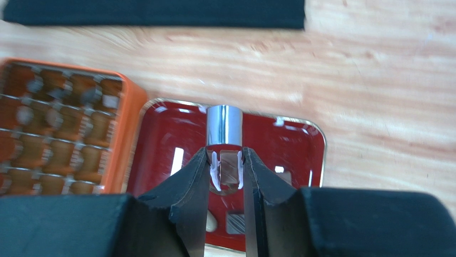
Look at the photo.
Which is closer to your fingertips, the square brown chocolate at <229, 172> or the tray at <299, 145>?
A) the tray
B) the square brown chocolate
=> B)
